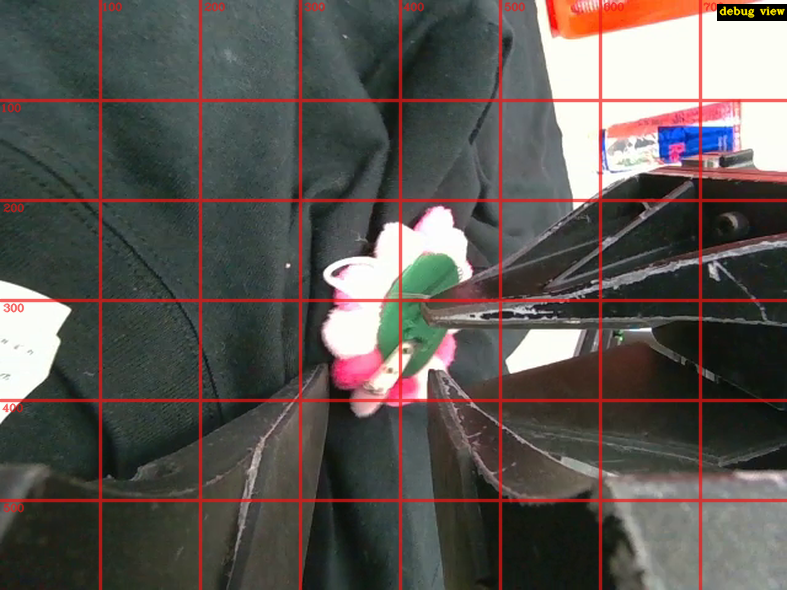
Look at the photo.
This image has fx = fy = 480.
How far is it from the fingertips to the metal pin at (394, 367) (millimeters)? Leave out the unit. 7
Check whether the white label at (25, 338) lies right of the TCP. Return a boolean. false
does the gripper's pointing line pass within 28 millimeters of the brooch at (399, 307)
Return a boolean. true
